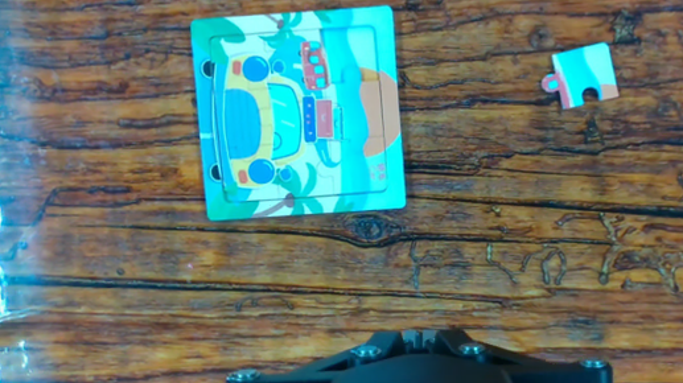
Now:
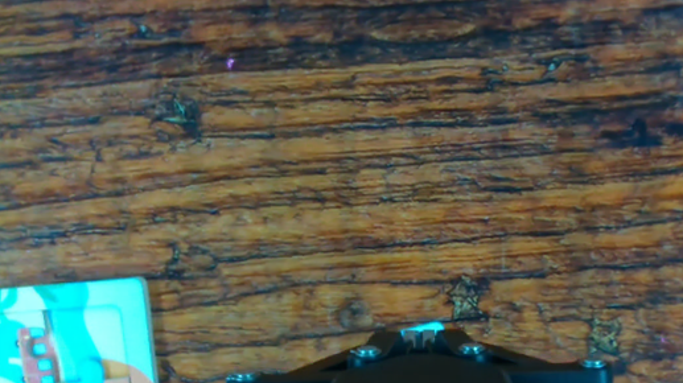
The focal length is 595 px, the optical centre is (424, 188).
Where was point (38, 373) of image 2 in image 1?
[314, 75]
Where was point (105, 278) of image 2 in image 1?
[363, 6]
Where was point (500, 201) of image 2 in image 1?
out of view
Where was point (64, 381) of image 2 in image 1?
[331, 82]
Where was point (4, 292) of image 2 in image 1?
[292, 15]
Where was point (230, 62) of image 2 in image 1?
out of view
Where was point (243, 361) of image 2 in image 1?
[459, 71]
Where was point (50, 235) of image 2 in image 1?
out of view
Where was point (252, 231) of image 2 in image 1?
out of view
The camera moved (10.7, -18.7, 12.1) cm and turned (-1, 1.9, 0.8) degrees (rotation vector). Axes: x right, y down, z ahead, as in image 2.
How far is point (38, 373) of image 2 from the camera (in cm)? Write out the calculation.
In image 1: (314, 75)
Lens distortion: small
With the camera's turn undone = (314, 75) rotated by (1, -1.9, -0.8) degrees = (291, 65)
Disparity in y = 65 - 373 = -308 px
Pixels from centre = 65 - 188 = -123 px
Depth = (focal length · move down - pixels from centre · move ahead) / disparity = (595 · (-18.7) - (-123) · 12.1) / (-308) = (-11126.5 - (-1488.3)) / (-308) = -9638.2 / (-308) = 31.3 cm
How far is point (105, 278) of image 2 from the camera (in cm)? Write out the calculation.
In image 1: (363, 6)
Lens distortion: small
With the camera's turn undone = (363, 6) rotated by (1, -1.9, -0.8) degrees = (340, -5)
Disparity in y = -5 - 278 = -283 px
Pixels from centre = -5 - 188 = -193 px
Depth = (focal length · move down - pixels from centre · move ahead) / disparity = (595 · (-18.7) - (-193) · 12.1) / (-283) = (-11126.5 - (-2335.3)) / (-283) = -8791.2 / (-283) = 31.1 cm
